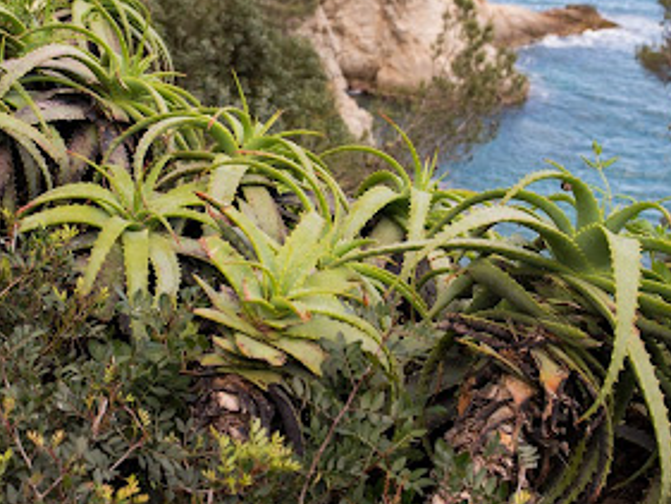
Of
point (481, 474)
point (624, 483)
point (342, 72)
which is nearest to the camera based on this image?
point (481, 474)

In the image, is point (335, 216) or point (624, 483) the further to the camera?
point (335, 216)

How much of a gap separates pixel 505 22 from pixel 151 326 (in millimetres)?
26218

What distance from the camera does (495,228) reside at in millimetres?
2051

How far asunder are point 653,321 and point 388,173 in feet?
2.43

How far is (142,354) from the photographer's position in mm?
1547

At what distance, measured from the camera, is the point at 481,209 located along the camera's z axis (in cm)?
191

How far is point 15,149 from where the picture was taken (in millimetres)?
2272

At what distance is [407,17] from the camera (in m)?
21.5

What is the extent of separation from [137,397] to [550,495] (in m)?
0.72

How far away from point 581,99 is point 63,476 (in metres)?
22.9

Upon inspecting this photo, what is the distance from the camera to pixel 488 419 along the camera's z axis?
1.58 m

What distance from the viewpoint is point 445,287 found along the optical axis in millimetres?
1857

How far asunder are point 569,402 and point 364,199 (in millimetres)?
661

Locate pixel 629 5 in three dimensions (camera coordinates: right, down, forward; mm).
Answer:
(10096, -8510, 30725)

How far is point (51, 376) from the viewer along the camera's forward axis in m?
1.75

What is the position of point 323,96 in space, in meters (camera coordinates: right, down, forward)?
(-0.12, -1.56, 8.85)

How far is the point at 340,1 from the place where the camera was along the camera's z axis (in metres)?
21.3

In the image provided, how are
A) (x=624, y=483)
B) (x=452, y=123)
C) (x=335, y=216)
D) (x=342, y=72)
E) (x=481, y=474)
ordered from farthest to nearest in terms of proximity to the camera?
1. (x=342, y=72)
2. (x=452, y=123)
3. (x=335, y=216)
4. (x=624, y=483)
5. (x=481, y=474)

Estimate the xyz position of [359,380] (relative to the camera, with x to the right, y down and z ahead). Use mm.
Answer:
(38, 212, 1520)

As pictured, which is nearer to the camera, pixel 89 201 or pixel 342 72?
pixel 89 201

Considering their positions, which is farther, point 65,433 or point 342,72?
point 342,72

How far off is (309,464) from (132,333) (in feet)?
1.39
